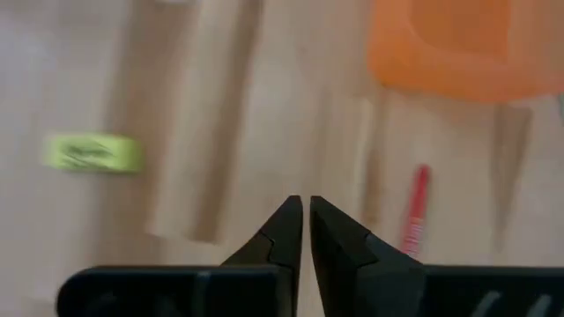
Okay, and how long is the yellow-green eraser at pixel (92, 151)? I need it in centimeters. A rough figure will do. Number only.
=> 6
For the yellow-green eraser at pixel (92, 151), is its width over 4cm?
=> no
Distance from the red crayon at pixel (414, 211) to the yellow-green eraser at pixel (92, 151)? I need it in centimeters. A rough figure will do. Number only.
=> 22
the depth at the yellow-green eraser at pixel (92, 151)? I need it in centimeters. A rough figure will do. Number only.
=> 18
